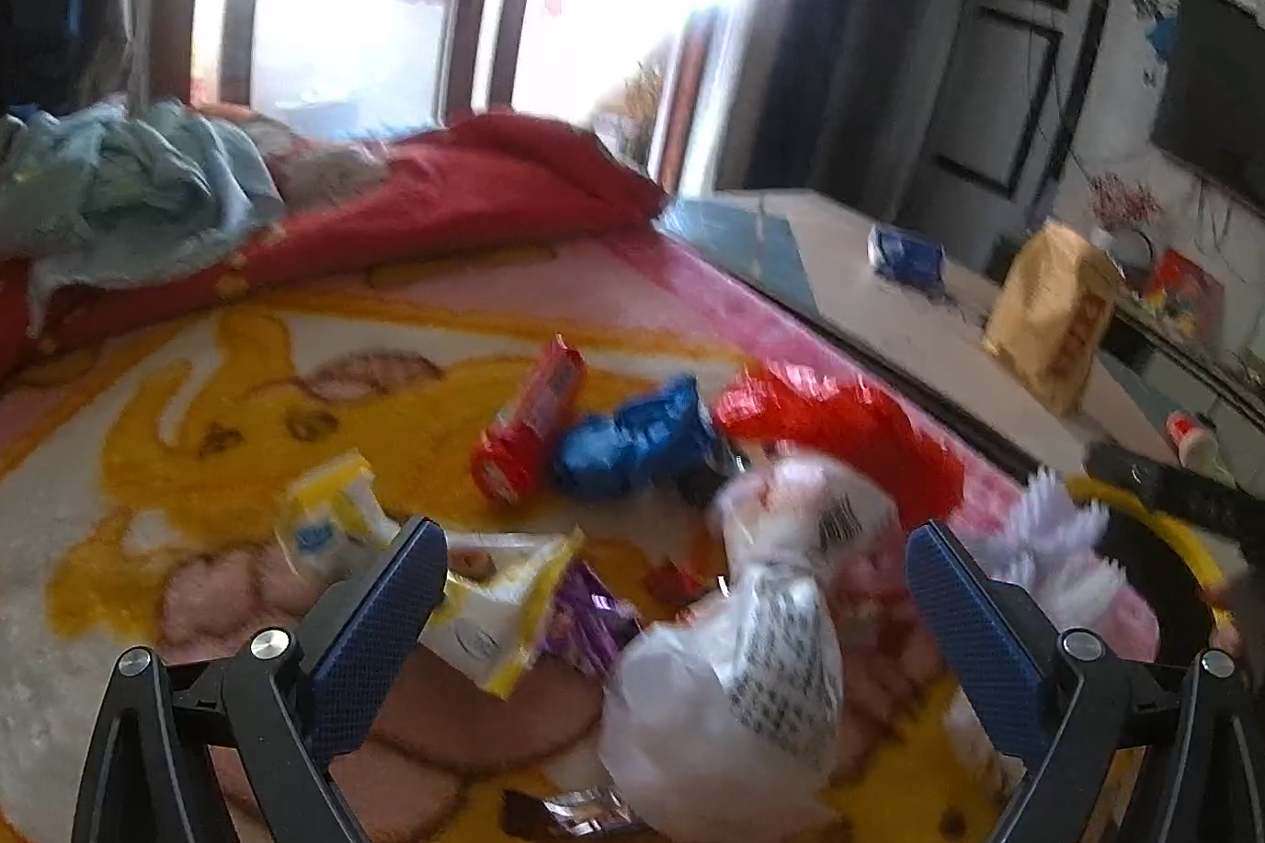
Considering only the vertical axis of the image, is the white plastic bag at (721, 716) down or up from the blue wrapper at (660, 434)? Down
From the purple wrapper at (593, 625) to the blue wrapper at (660, 434): what is the 3D move in camera-relative left/right, up/down and forward/back? Right 2.2 centimeters, up 6.2 centimeters and forward 6.2 centimeters
Imagine someone sliding the purple wrapper at (593, 625) over to the red plastic bag at (854, 422). Right or left, in the image? Right
To reach where the blue wrapper at (660, 434) sits, must the white plastic bag at (721, 716) move closer to the camera or farther from the camera? Farther
If you start at the red plastic bag at (854, 422) and move toward the purple wrapper at (593, 625) in the picture, do you go down or up? Down
Would carrying the red plastic bag at (854, 422) to the white plastic bag at (721, 716) move it farther from the camera or closer to the camera? Closer
